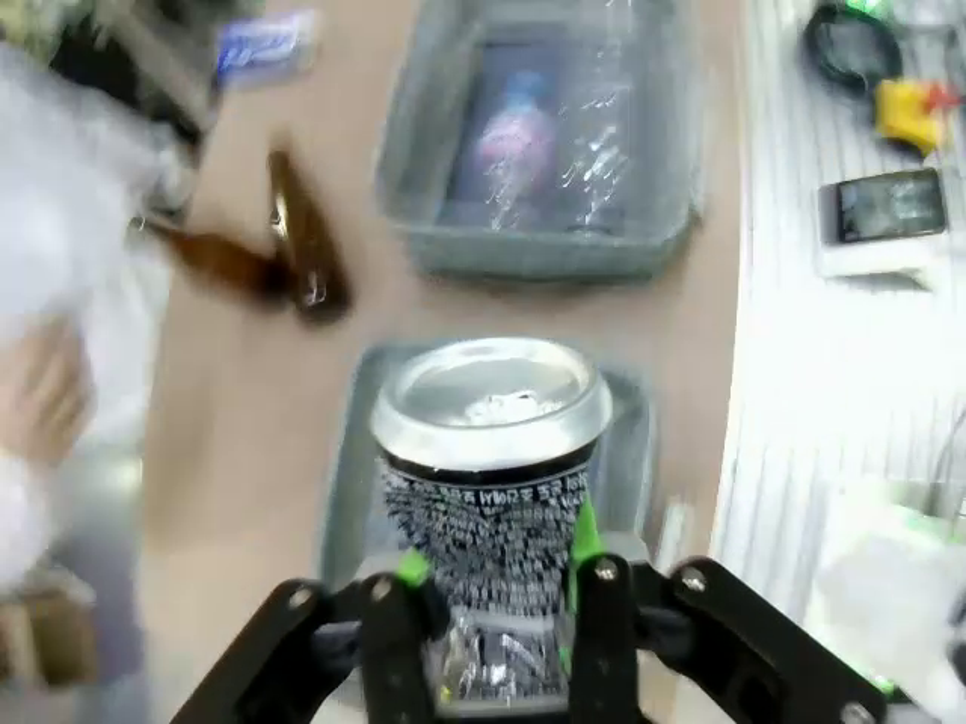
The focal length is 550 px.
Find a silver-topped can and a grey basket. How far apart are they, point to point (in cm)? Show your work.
Silver-topped can: at (488, 426), depth ≈ 10.3 cm
Grey basket: at (424, 121), depth ≈ 40.7 cm
Gap in the image plane ≈ 21.5 cm
Depth gap = 40.7 − 10.3 = 30.4 cm
Total distance = √(gap in the image plane² + depth gap²) = √(21.5² + 30.4²) = 37.2 cm
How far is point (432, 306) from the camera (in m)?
0.467
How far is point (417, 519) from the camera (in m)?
0.111
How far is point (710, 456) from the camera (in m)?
0.394
